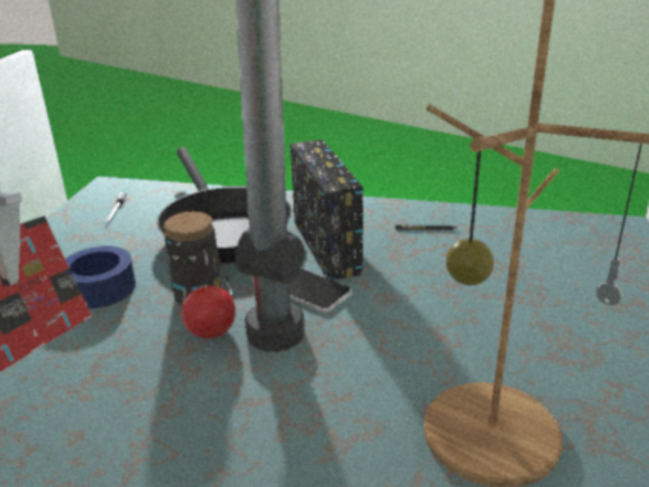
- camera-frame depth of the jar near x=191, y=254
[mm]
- 959 mm
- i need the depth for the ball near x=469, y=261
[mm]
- 533 mm
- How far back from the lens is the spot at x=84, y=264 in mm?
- 1073 mm
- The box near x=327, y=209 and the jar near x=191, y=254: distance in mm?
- 212 mm
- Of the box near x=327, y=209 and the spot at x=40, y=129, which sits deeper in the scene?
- the spot at x=40, y=129
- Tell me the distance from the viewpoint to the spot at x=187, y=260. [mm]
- 963 mm
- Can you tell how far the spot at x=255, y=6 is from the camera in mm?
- 714 mm
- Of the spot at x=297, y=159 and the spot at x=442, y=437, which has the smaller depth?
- the spot at x=442, y=437
